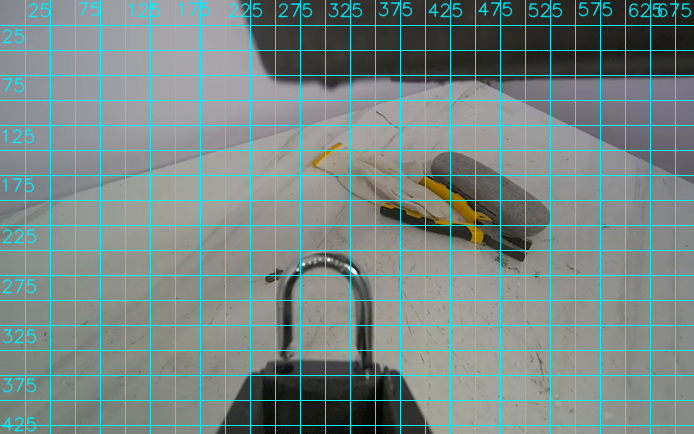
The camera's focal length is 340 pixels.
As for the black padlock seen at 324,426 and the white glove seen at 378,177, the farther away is the white glove.
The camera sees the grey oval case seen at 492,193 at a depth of 432 millimeters.
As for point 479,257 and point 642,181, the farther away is point 642,181.
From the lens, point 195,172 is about 504 millimeters away.
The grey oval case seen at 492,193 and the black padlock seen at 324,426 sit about 398 millimeters from each other.
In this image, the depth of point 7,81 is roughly 382 millimeters.
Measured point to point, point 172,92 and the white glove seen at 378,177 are 327 millimeters apart.
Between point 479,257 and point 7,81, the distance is 601 millimeters.
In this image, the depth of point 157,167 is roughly 534 millimeters.
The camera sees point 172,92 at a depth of 483 millimeters.
